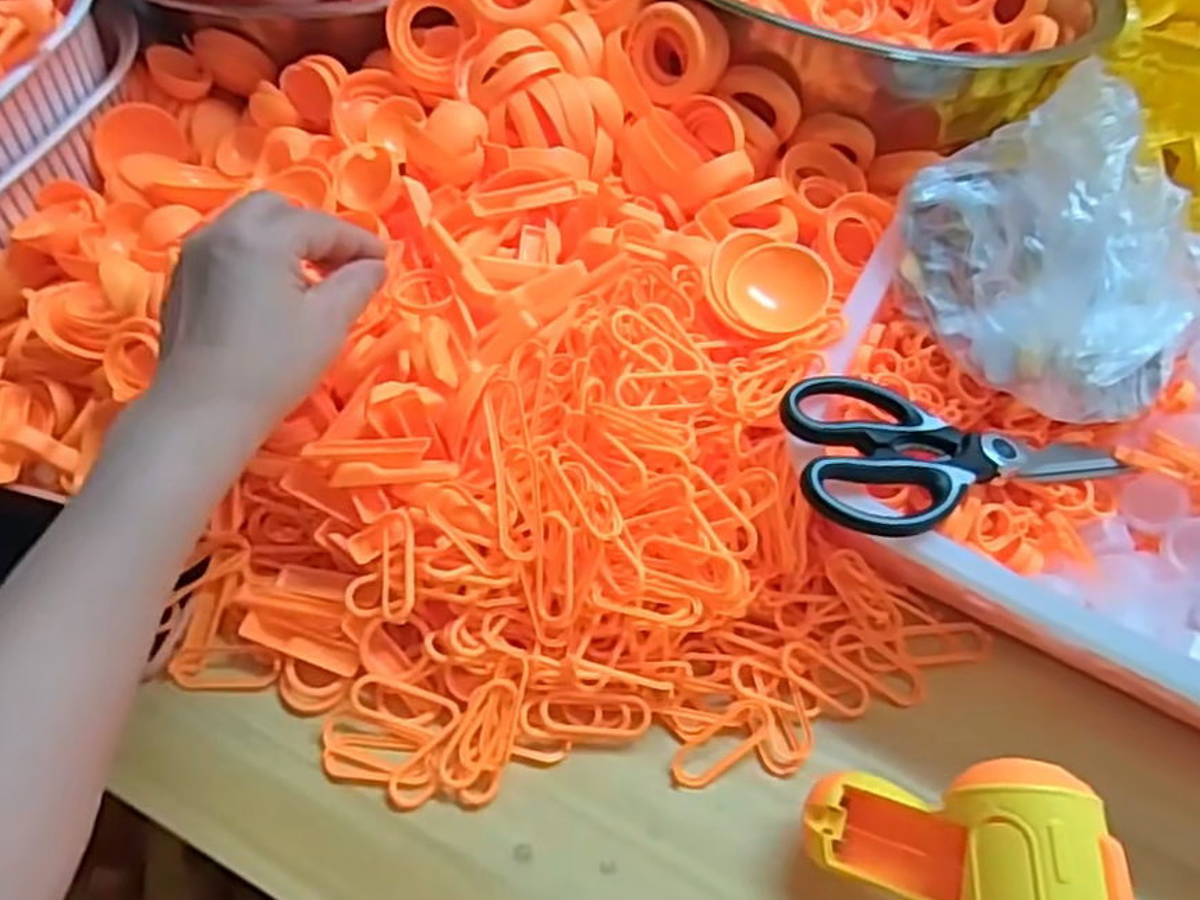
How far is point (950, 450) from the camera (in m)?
0.40
